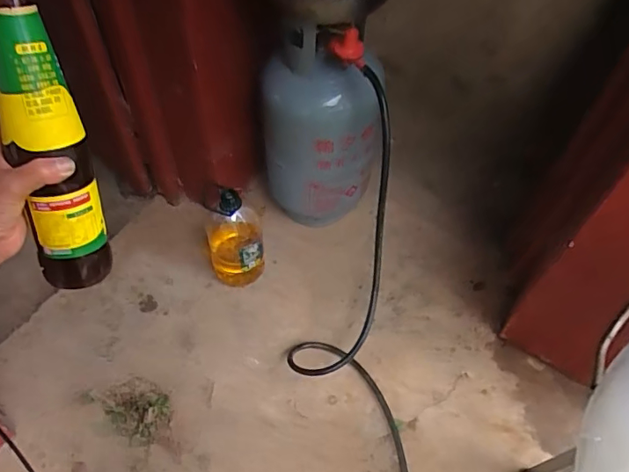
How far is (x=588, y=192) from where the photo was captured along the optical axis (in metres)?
1.235

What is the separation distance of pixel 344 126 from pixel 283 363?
648 mm

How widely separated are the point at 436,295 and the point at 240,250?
0.593 m

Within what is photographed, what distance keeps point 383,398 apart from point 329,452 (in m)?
0.207

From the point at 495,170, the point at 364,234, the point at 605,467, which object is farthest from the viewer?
the point at 495,170

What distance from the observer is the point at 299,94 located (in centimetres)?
132.5

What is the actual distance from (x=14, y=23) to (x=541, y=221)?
4.371ft

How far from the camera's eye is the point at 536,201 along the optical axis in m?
1.453

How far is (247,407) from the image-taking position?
134.3 cm

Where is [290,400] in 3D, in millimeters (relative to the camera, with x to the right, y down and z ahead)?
(-67, 446, 1348)

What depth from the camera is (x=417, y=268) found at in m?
1.598

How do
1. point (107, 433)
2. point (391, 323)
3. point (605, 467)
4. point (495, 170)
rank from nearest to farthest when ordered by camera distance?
point (605, 467)
point (107, 433)
point (391, 323)
point (495, 170)

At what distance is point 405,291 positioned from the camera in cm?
154.9

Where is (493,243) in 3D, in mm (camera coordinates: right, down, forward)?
(499, 31, 1549)

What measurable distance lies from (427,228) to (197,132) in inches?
29.86

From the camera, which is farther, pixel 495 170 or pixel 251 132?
pixel 495 170

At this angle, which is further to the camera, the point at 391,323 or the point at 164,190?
the point at 164,190

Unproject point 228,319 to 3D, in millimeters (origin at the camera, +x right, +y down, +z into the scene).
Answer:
(-262, 251, 1492)

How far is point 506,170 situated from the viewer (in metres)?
1.947

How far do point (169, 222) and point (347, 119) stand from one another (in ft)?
2.412

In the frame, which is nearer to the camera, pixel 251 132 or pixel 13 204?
pixel 13 204

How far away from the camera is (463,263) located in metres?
1.577

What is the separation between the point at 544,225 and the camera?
1423 mm
